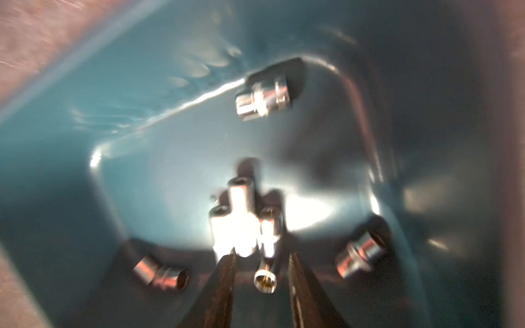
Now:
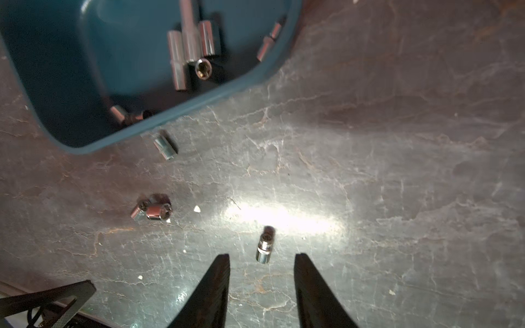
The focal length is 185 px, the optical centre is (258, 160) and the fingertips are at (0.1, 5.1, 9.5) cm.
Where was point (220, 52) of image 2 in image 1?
[281, 245]
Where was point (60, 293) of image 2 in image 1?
out of view
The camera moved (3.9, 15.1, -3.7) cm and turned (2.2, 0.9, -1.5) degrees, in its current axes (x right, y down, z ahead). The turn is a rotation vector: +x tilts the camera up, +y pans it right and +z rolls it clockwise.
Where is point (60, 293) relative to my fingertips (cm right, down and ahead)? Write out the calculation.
Match in image 1: out of view, so can't triangulate
Depth ≈ 17.2 cm
Right of the camera ≈ -18.6 cm
Down from the camera ≈ 11.6 cm
From the fingertips = (right, down, depth) − fingertips = (-18.6, 11.6, 17.2) − (0.1, 5.1, 9.5) = (-18.7, 6.5, 7.7) cm
Would the fingertips close on that exact spot? no
